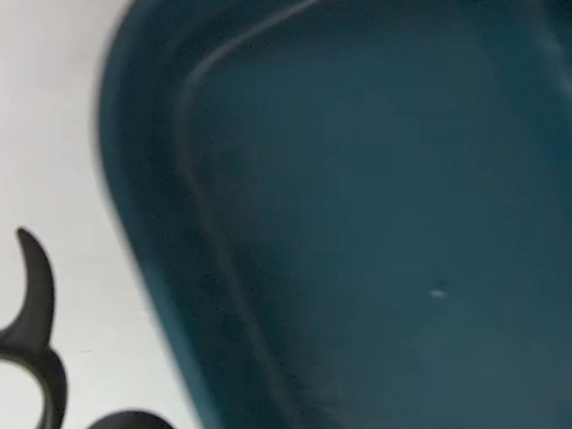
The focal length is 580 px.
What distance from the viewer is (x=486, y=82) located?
21.1 cm

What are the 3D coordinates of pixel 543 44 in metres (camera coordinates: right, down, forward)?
(0.084, -0.054, 0.210)

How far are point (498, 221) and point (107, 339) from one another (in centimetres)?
14.3

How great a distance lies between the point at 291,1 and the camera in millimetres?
200

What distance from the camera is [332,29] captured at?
0.668ft

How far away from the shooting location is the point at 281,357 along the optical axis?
21.0 centimetres

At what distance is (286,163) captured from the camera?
206mm

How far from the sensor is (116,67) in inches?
5.56

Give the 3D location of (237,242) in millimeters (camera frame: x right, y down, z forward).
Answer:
(-19, 9, 206)

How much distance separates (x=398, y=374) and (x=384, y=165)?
0.068 metres

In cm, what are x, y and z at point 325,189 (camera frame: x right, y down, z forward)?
(1.2, -0.9, 20.8)

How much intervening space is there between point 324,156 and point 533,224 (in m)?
0.073

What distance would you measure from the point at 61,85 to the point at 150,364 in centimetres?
10.1

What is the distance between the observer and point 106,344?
20.8 cm

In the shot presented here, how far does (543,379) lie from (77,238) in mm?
168

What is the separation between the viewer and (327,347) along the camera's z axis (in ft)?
0.695

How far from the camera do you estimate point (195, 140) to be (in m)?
0.203
